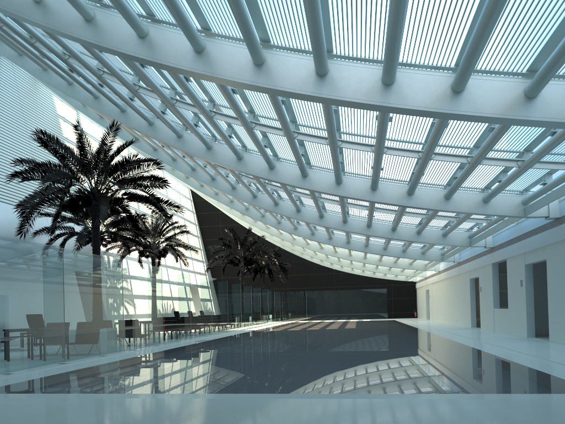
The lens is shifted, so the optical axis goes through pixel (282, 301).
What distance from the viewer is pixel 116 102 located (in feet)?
44.2

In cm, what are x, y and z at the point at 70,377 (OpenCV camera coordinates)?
(-384, 137, 870)

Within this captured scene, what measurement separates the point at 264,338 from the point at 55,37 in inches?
476

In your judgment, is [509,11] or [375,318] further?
[375,318]

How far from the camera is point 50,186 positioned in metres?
12.6

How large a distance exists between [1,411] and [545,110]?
782 centimetres

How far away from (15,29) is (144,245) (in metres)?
11.8

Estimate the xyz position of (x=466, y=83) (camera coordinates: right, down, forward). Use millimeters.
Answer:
(2460, -2912, 6432)

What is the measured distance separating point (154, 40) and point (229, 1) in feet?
7.33

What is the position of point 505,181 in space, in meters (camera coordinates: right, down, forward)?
(4.89, -2.62, 10.55)

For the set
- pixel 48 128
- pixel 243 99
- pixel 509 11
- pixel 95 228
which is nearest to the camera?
pixel 509 11

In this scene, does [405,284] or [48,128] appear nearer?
[48,128]

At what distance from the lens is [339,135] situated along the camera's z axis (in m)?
10.4

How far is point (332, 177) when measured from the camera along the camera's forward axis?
13060 mm

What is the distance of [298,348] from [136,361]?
4.70m

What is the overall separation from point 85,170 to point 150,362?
247 inches

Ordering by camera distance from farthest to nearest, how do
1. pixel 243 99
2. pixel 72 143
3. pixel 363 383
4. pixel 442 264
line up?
pixel 442 264 > pixel 72 143 > pixel 243 99 > pixel 363 383

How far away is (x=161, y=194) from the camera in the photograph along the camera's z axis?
37.7 metres

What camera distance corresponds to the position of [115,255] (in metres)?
27.6

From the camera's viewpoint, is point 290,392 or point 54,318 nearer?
point 290,392

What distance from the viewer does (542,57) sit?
244 inches

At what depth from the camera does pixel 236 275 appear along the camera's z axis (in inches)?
1782

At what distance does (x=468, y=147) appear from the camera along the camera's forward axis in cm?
969
